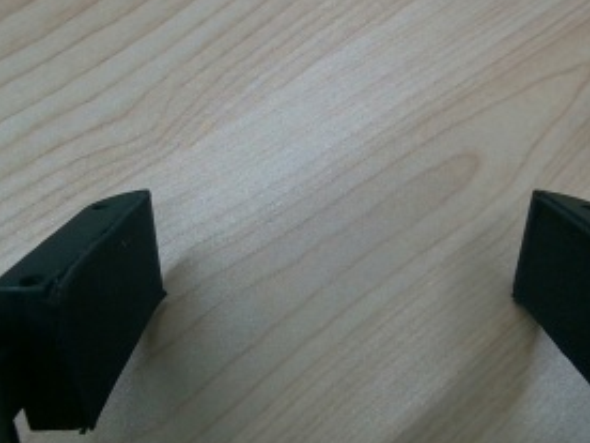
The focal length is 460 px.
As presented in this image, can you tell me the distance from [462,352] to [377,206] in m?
0.037

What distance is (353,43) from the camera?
0.130 metres

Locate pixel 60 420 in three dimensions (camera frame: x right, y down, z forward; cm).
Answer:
(-3.3, 2.8, 6.5)

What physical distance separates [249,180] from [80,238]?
0.048 m

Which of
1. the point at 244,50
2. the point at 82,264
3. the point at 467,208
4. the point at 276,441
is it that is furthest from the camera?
the point at 244,50

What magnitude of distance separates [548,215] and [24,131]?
0.398 feet

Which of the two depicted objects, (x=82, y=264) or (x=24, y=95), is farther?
(x=24, y=95)

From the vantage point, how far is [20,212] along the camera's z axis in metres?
0.109

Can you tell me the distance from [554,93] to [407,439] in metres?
0.097

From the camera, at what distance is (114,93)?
12.4 cm

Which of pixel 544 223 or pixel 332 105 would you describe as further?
pixel 332 105

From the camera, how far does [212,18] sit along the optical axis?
0.443ft

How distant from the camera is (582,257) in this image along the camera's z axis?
0.240 ft

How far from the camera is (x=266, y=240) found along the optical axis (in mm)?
105

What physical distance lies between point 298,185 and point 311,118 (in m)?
0.020

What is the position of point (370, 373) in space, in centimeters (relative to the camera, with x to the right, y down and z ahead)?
(1.5, 3.1, 9.2)

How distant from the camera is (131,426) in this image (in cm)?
8.9

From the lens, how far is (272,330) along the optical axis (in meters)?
0.096

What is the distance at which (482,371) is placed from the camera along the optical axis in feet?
0.301

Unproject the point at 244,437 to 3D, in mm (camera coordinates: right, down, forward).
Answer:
(-10, 41, 87)

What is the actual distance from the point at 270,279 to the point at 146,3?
0.093 meters

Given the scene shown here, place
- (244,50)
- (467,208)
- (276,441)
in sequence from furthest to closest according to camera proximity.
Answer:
1. (244,50)
2. (467,208)
3. (276,441)
